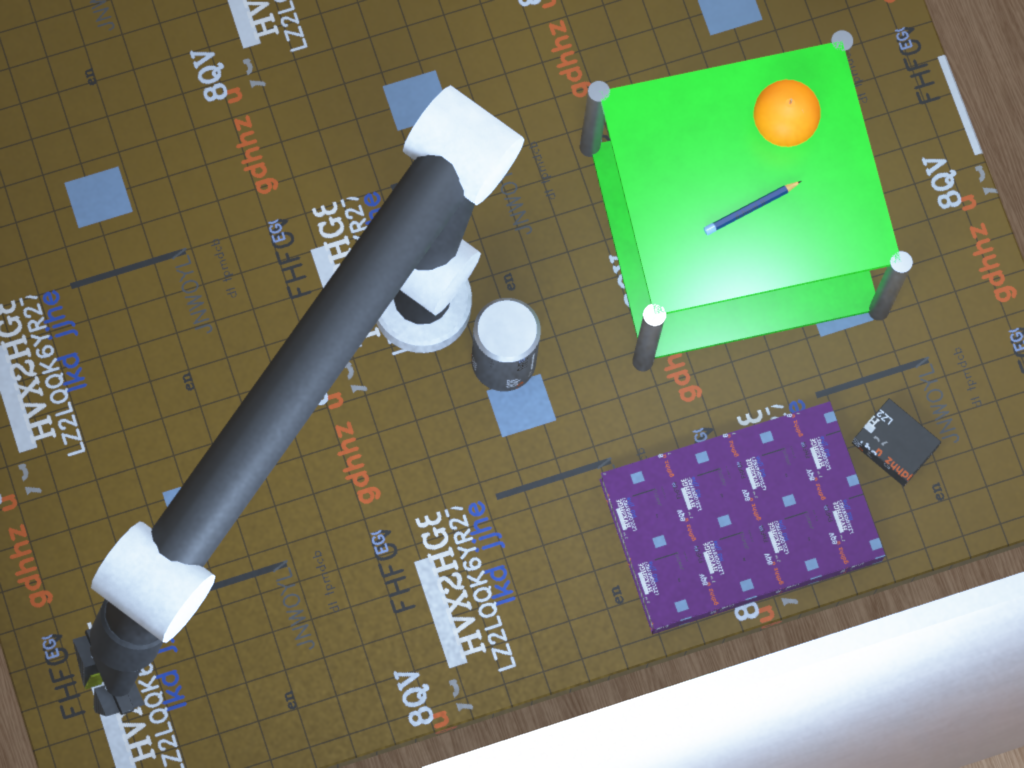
the can located at (505,344) distance from lens: 3.58 meters
the point at (782,461) depth: 3.66 meters
camera-to-book located at (741,517) distance: 3.64 meters
the box located at (896,442) camera distance: 3.67 meters
